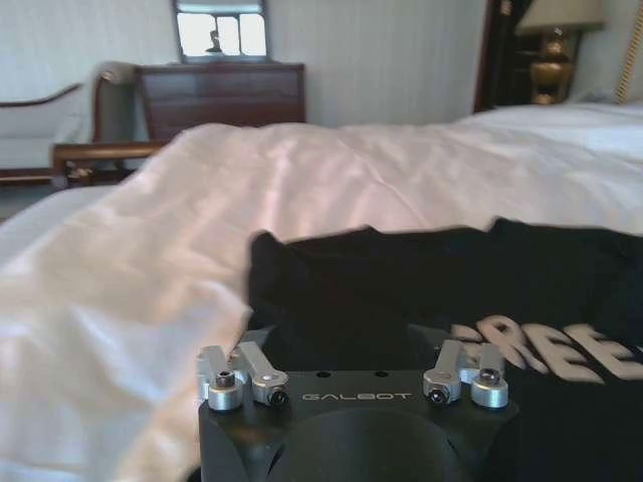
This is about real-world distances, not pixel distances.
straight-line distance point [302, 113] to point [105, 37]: 1.6 metres.
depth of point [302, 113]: 2.9 metres.
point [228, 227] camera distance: 0.5 metres.
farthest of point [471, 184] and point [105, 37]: Point [105, 37].
